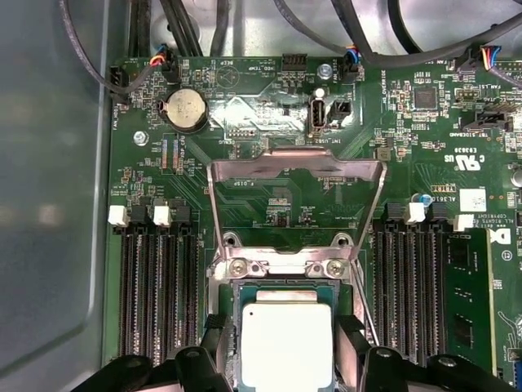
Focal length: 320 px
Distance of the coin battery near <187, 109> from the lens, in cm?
16.1 cm, roughly.

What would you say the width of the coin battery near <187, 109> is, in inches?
Looks like 0.9 in.

